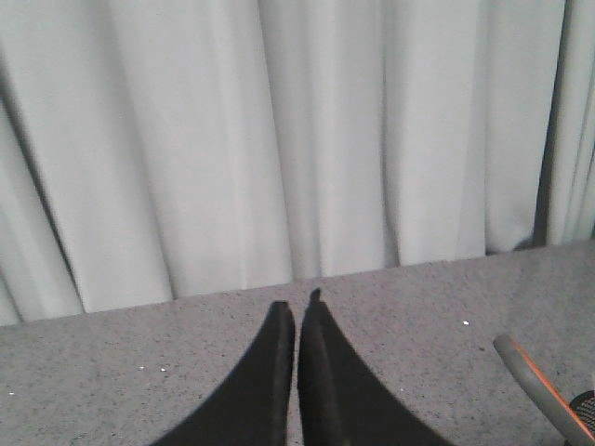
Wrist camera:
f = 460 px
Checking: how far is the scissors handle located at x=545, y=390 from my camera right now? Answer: 26.3 centimeters
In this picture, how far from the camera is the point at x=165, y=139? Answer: 53.0 centimeters
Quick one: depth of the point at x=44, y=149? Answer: 46.5 centimeters
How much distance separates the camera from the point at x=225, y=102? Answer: 48.1 centimeters
